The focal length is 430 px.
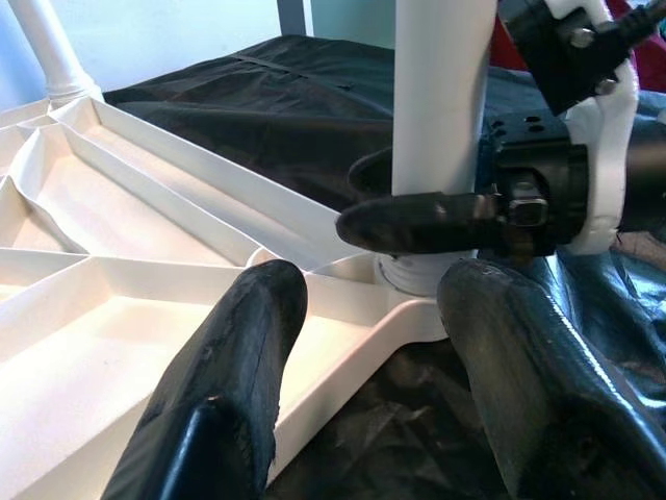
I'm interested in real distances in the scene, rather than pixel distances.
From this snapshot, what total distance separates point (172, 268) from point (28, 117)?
32.4cm

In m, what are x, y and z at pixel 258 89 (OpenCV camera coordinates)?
(-0.093, -0.190, 0.498)

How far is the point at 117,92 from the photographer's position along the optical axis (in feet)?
1.61

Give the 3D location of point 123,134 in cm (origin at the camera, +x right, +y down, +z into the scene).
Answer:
(-19.5, -10.5, 38.2)

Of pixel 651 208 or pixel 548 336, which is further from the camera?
pixel 651 208

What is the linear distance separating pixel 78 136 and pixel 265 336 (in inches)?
14.22

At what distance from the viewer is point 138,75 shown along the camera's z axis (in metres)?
0.54

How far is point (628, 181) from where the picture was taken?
153 mm

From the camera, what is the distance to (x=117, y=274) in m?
0.22

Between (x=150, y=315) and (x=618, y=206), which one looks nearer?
(x=618, y=206)

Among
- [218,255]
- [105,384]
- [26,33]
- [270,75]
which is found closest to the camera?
[105,384]

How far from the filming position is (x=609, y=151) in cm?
14.5

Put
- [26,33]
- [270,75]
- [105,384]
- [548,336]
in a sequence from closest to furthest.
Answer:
1. [548,336]
2. [105,384]
3. [26,33]
4. [270,75]

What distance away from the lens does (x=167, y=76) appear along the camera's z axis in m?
0.54

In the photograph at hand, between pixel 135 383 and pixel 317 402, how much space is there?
8.3 cm

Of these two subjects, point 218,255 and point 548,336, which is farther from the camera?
point 218,255

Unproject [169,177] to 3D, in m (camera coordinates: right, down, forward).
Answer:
(-0.133, -0.057, 0.332)

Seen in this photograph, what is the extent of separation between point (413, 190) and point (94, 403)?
0.16m

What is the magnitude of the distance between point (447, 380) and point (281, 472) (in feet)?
0.26

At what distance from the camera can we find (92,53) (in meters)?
0.49

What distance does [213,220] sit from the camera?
0.26m

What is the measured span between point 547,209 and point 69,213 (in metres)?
0.30

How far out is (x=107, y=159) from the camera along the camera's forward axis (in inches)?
12.68
